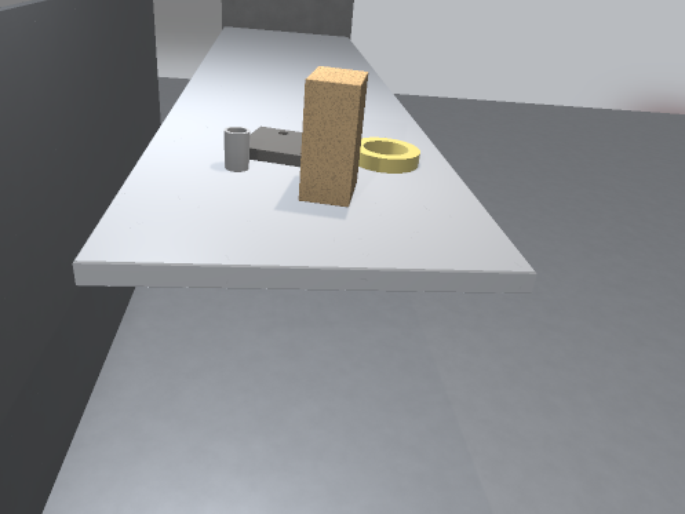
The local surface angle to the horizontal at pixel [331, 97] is 90°.
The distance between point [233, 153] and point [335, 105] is 8 inches.
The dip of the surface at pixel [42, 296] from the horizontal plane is 90°.
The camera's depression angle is 28°.
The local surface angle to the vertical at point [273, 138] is 89°.
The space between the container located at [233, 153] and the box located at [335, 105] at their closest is 4 inches.
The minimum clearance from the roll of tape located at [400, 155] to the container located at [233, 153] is 7 inches.
